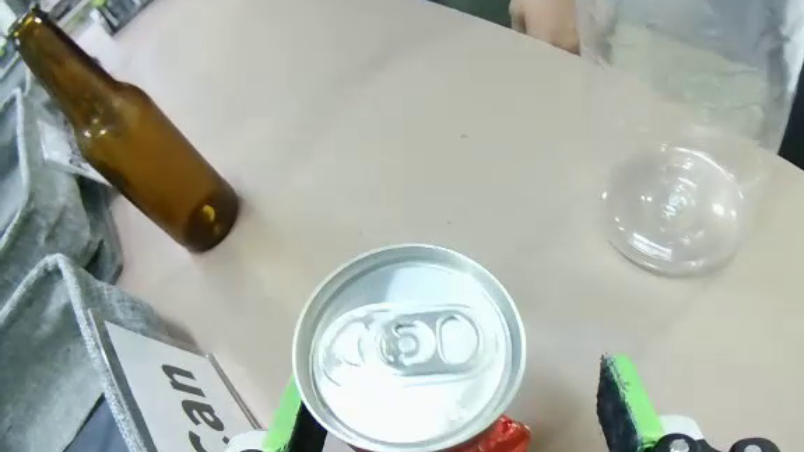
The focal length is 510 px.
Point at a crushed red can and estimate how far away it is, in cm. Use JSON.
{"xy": [408, 349], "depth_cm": 11.0}
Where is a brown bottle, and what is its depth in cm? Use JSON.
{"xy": [126, 137], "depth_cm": 23.8}
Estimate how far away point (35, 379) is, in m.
0.259
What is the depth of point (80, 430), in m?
0.261
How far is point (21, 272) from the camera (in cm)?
26.6
